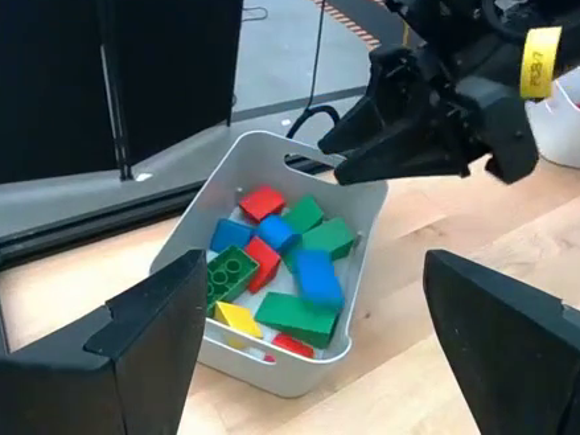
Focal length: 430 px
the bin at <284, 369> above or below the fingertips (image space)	below
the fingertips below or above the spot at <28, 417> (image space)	above
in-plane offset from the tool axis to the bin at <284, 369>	left: 0.2 in, down: 5.5 in
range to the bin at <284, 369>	10.9 in
